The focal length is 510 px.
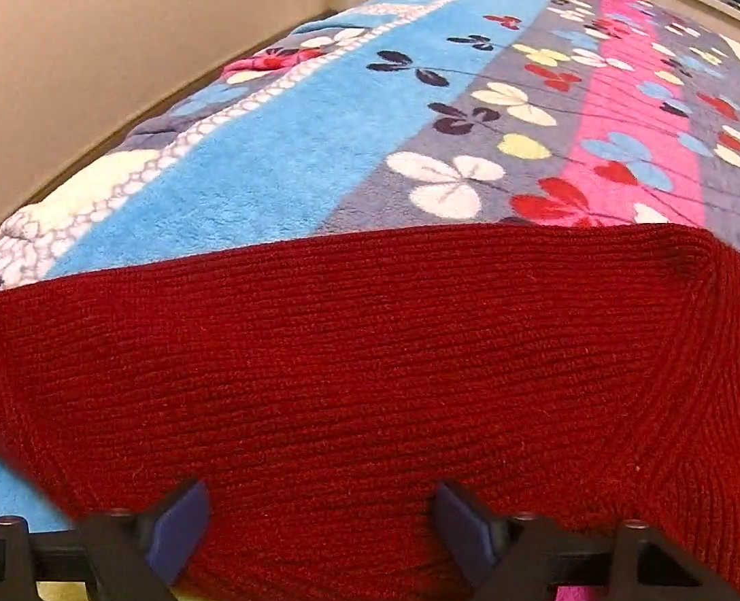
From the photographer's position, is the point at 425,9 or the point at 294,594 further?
the point at 425,9

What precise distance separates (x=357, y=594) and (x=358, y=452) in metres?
0.047

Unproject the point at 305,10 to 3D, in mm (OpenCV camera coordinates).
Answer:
(-219, -1122, 1704)

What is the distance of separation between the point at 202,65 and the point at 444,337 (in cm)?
151.1

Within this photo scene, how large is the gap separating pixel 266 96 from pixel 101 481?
12.14 inches

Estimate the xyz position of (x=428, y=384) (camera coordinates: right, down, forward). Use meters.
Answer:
(0.022, 0.030, 0.182)

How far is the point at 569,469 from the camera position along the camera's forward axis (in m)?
0.158

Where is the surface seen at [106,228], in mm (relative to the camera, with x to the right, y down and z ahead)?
(-143, -44, 251)

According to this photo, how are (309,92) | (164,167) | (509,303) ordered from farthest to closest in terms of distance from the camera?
(309,92), (164,167), (509,303)

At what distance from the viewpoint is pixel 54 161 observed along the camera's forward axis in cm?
105.8

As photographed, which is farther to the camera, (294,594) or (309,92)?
(309,92)

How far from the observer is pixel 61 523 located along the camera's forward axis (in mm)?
140

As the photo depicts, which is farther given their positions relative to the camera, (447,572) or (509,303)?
(509,303)

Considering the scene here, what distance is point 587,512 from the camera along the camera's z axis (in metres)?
0.141

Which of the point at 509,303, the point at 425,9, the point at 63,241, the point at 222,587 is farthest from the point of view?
the point at 425,9

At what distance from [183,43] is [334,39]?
1.082m

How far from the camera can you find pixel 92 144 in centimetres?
114.7

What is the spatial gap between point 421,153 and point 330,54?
183mm

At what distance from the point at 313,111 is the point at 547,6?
0.590 meters

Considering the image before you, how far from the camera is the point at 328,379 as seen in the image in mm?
178

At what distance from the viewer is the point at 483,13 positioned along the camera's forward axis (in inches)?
23.13

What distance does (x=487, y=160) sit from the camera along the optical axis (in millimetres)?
320

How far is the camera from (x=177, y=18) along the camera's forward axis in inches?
48.24
